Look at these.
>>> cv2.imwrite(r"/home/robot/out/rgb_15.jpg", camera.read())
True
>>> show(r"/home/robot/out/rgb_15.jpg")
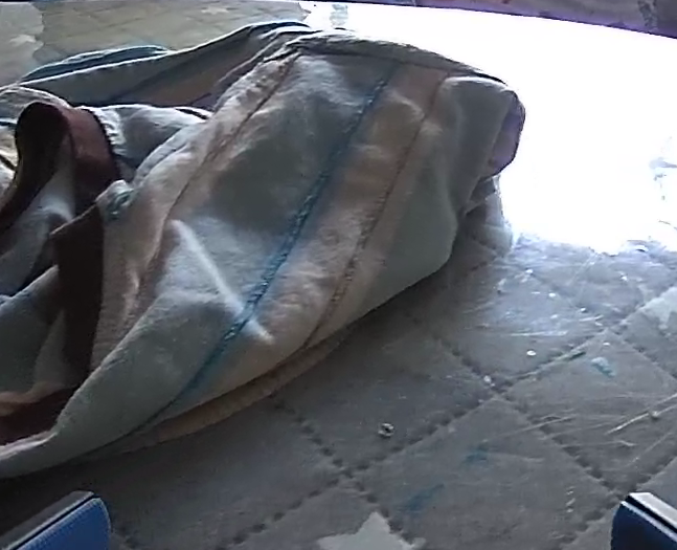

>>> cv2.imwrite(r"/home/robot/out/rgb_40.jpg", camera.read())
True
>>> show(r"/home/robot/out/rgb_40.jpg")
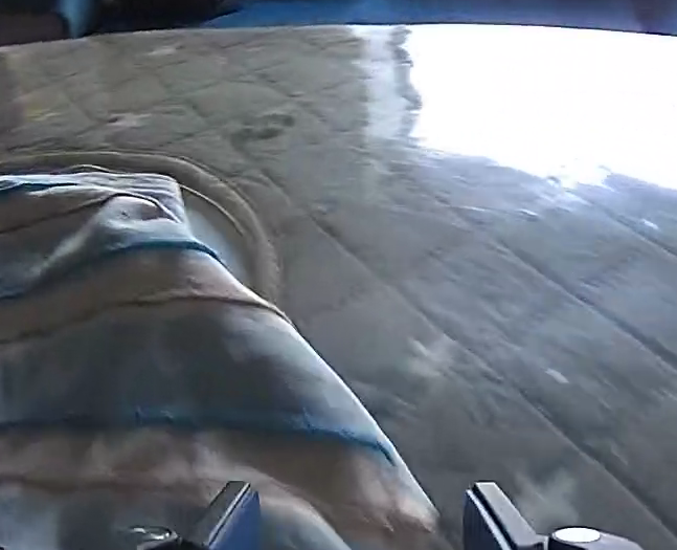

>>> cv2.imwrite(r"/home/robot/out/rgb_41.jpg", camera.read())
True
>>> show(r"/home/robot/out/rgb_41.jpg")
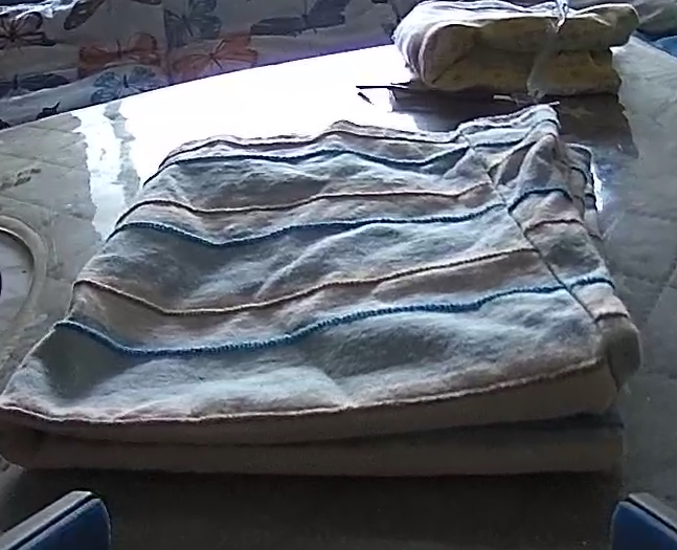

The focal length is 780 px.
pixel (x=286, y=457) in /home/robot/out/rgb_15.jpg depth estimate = 205 mm
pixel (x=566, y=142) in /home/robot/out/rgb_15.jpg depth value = 384 mm
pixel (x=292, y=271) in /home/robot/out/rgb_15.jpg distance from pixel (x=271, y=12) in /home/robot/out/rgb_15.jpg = 392 mm
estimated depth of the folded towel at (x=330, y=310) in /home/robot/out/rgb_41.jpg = 253 mm
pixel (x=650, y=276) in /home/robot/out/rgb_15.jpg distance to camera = 283 mm
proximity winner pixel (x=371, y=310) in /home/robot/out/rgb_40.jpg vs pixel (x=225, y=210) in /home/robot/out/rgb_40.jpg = Pixel (x=371, y=310) in /home/robot/out/rgb_40.jpg
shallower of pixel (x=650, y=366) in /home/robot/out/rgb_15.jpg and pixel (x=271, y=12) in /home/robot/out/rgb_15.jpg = Pixel (x=650, y=366) in /home/robot/out/rgb_15.jpg
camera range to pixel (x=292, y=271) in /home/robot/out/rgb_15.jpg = 242 mm
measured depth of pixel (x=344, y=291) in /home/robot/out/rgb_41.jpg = 258 mm
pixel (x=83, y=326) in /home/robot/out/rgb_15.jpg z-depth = 224 mm
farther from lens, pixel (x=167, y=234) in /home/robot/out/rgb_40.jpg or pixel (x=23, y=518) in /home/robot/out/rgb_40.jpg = Pixel (x=167, y=234) in /home/robot/out/rgb_40.jpg
